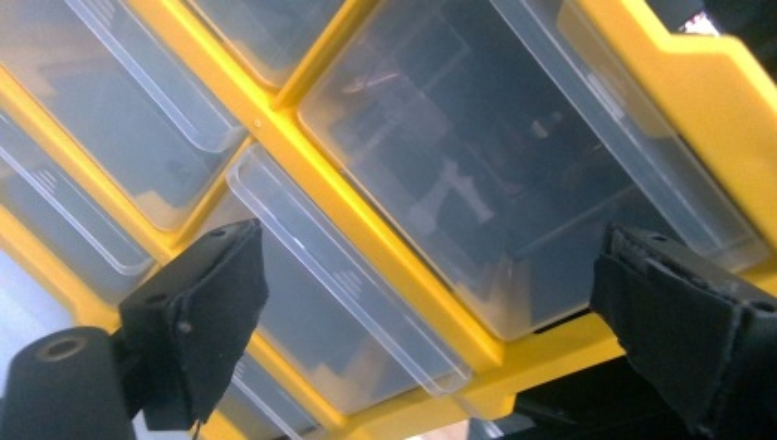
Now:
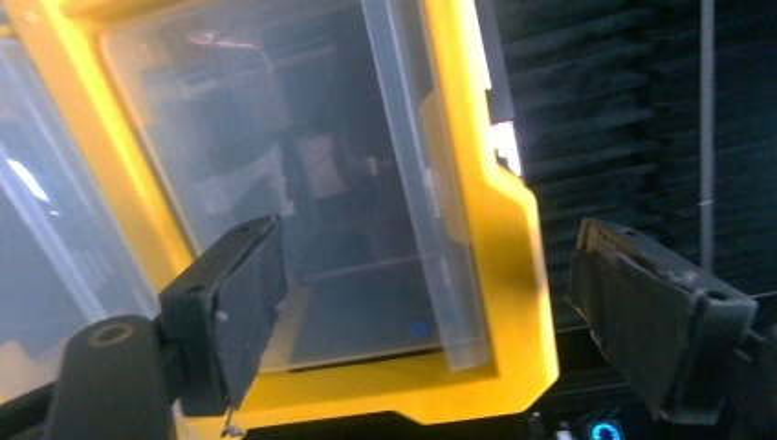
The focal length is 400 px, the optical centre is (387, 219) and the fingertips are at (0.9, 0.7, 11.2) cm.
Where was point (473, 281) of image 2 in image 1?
[703, 171]
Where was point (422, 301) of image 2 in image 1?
[652, 220]
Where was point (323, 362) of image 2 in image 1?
[561, 316]
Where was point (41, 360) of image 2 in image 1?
[341, 376]
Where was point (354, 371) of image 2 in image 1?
[593, 317]
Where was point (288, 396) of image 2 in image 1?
[540, 355]
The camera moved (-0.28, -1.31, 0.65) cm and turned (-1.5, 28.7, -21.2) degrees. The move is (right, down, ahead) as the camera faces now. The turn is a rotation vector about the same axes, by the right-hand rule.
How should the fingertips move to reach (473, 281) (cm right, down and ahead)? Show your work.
In image 1: (703, 171)
Lens distortion: small
Corrected for the turn = (703, 171) rotated by (1.5, -28.7, 21.2) degrees = (457, 232)
Disparity in y = 232 - 281 = -49 px
Pixels from centre = 232 - 219 = 13 px
Depth = (focal length * move down - pixels from centre * move ahead) / disparity = (400 * (-1.31) - 13 * 0.65) / (-49) = (-524 - 8.45) / (-49) = -532.45 / (-49) = 10.9 cm
Right of the camera = (x - centre x) * depth / focal length = (473 - 387) * 10.9 / 400 = 2.3 cm
Down from the camera = (y - centre y) * depth / focal length = (281 - 219) * 10.9 / 400 = 1.7 cm
Offset = (right, down, depth) - fingertips = (2.3, 1.7, 10.9) - (0.9, 0.7, 11.2) = (1.4, 1.0, -0.3) cm
If I closed now, would that point be between the fingertips? yes
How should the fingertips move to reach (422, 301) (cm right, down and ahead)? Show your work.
In image 1: (652, 220)
Lens distortion: small
Corrected for the turn = (652, 220) rotated by (1.5, -28.7, 21.2) degrees = (411, 257)
Disparity in y = 257 - 301 = -44 px
Pixels from centre = 257 - 219 = 38 px
Depth = (focal length * move down - pixels from centre * move ahead) / disparity = (400 * (-1.31) - 38 * 0.65) / (-44) = (-524 - 24.7) / (-44) = -548.7 / (-44) = 12.5 cm
Right of the camera = (x - centre x) * depth / focal length = (422 - 387) * 12.5 / 400 = 1.1 cm
Down from the camera = (y - centre y) * depth / focal length = (301 - 219) * 12.5 / 400 = 2.6 cm
Offset = (right, down, depth) - fingertips = (1.1, 2.6, 12.5) - (0.9, 0.7, 11.2) = (0.2, 1.9, 1.3) cm
If I closed now, would that point be between the fingertips? no
